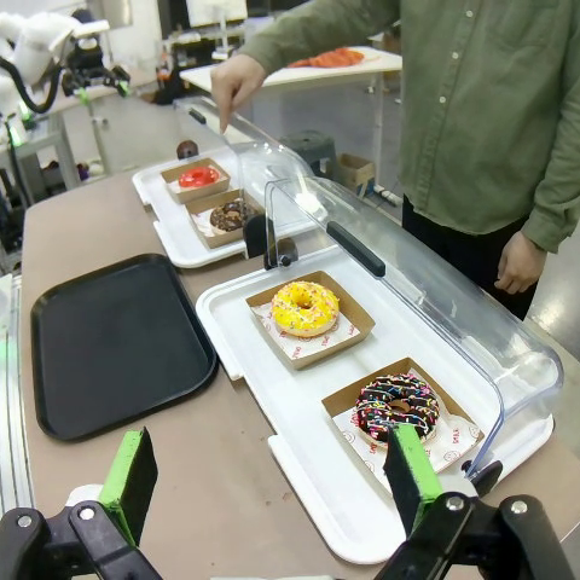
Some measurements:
To be placed on the yellow donut seen at (306, 308), does the red-glazed donut seen at (202, 175) have to go down or up in the frame? down
If the black tray seen at (121, 347) stays put, does the white display tray seen at (352, 510) need a nudge closer to the camera or farther from the camera to meet it? farther
Given the white display tray seen at (352, 510), is the black tray seen at (121, 347) down or up from it in the picture? up
For grasp planning: is the width of the yellow donut seen at (306, 308) less than 0.05 m? (yes/no) no
To bring the black tray seen at (121, 347) to the yellow donut seen at (306, 308), should the robot move it toward the left or the right side of the image? right
